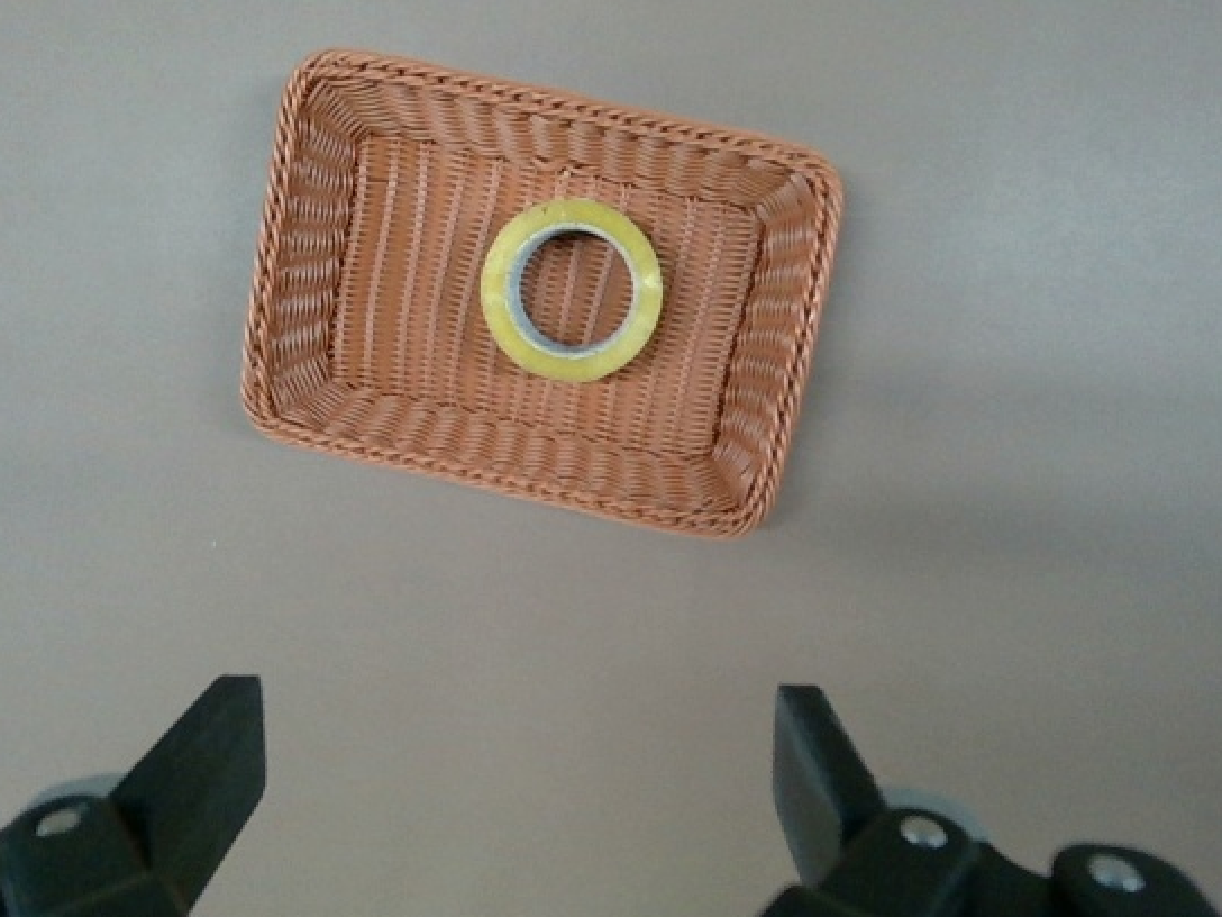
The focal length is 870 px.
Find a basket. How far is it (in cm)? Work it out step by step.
Location: (297, 302)
Endpoints: (260, 234), (811, 354)
Apparent span = √((811 − 260)² + (354 − 234)²) = 564 px
Physical span ≈ 34.8 cm
Distance from the camera = focal length × physical span / apparent span = 870 × 34.8 / 564 = 53.7 cm
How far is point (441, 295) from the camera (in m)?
0.598
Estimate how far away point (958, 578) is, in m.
0.599
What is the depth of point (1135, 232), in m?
0.564
